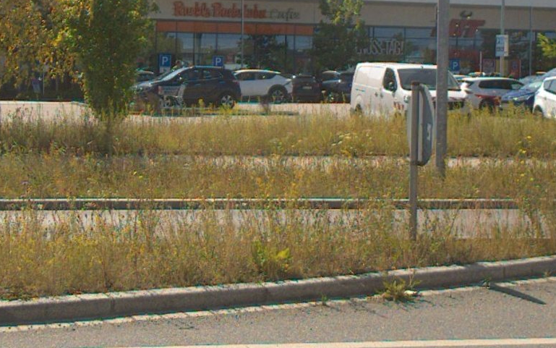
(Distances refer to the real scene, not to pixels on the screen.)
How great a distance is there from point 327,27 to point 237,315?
60.2m

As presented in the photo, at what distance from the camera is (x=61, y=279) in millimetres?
7188

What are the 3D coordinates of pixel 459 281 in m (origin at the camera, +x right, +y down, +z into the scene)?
(1.27, 0.72, 8.44)

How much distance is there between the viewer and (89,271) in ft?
24.4

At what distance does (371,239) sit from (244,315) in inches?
65.6

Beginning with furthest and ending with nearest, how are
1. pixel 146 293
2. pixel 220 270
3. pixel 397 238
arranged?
pixel 397 238 > pixel 220 270 > pixel 146 293

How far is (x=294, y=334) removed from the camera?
268 inches

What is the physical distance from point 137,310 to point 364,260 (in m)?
1.90

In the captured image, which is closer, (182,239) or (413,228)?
(182,239)

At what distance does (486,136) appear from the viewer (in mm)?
20874

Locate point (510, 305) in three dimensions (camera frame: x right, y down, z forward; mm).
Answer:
(1501, 804, 7800)

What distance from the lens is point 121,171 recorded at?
48.3 ft

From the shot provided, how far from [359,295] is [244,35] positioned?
59215mm

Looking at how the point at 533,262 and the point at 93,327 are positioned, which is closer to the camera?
the point at 93,327

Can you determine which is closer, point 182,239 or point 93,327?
point 93,327

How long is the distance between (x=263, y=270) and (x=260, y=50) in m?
70.1

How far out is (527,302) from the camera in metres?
7.92

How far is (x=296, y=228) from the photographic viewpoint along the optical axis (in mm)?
8230

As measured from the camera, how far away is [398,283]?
796 centimetres

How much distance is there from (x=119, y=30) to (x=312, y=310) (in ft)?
63.6

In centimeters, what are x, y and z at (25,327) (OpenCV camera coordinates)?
(-143, 83, 660)

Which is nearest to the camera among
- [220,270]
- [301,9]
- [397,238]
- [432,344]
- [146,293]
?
[432,344]

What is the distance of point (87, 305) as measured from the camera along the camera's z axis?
22.6 ft
